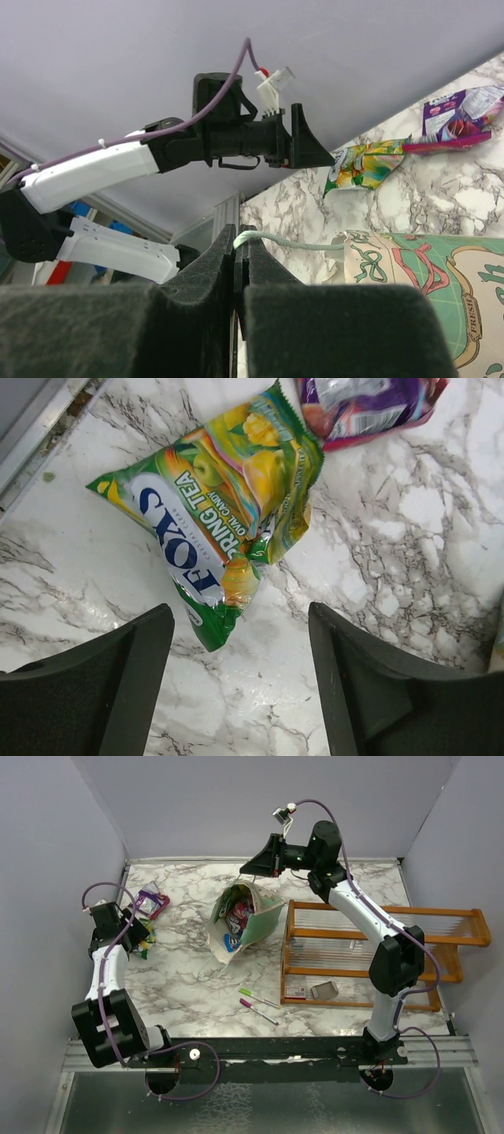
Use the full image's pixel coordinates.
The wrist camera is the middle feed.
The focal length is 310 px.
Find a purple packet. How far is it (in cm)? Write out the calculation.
Pixel: (370, 401)
Edge pixels: (303, 414), (432, 414)
Apparent size = 432 - 303 = 129 px
True size: about 9.5 cm
Depth = focal length * true size / apparent size = 310 * 9.5 / 129 = 22.8 cm
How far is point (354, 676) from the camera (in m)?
0.086
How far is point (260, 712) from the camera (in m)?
0.271
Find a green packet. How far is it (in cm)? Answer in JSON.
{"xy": [220, 520], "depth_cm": 19.1}
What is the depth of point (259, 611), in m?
0.258
